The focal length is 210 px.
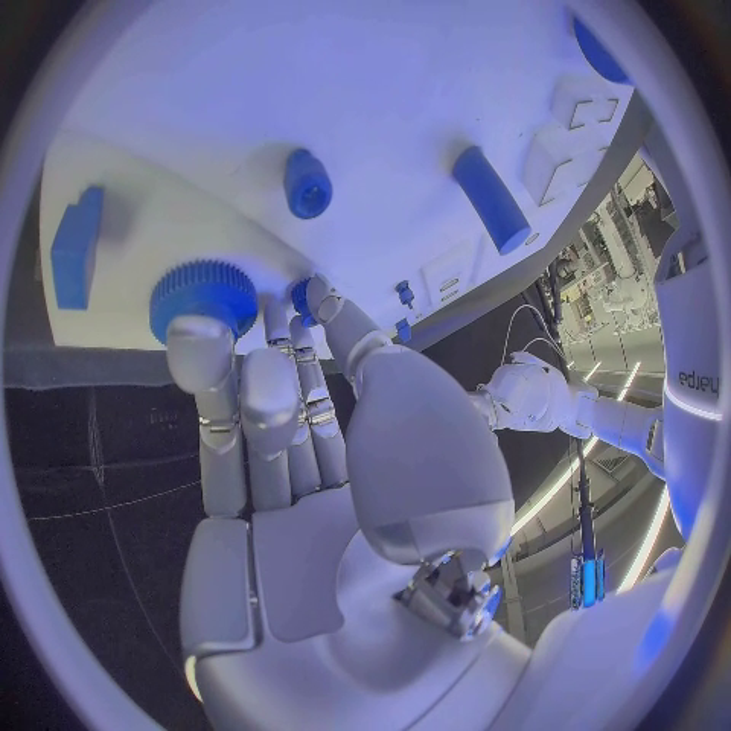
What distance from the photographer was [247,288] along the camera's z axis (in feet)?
0.324

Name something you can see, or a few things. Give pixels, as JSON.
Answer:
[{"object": "small blue toothed gear", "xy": [201, 297]}]

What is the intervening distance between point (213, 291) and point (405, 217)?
0.103 m

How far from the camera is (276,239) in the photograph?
88mm

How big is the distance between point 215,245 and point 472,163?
115 millimetres

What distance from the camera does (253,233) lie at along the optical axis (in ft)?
0.258

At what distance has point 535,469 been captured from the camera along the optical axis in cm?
98.7

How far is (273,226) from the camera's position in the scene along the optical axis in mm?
72

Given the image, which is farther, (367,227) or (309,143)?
(367,227)

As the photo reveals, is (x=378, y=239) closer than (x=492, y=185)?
No

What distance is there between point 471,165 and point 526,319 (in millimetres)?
834

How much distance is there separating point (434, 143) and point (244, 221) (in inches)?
3.22

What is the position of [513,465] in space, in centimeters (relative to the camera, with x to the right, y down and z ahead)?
(96.5, 50.1, 100.8)

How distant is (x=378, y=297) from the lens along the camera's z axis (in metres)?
0.189

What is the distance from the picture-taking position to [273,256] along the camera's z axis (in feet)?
0.320

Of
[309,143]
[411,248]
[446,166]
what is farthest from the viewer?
[411,248]

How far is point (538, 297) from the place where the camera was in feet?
1.954

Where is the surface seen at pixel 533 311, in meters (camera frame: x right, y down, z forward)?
(0.664, -0.162, 0.605)
